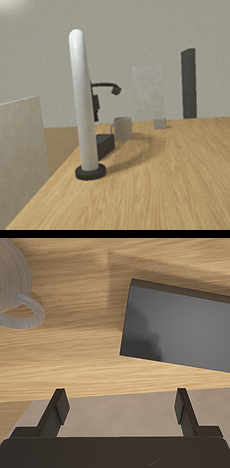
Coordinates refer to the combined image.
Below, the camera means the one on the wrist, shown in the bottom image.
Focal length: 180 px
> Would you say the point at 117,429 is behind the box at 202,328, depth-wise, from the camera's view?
yes
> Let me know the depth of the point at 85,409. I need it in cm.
approximately 74.3 cm
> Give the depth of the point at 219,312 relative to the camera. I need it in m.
approximately 0.141 m
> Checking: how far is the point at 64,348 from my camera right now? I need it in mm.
approximately 242 mm
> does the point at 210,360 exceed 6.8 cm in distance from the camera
yes
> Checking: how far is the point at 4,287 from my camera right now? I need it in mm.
approximately 167 mm
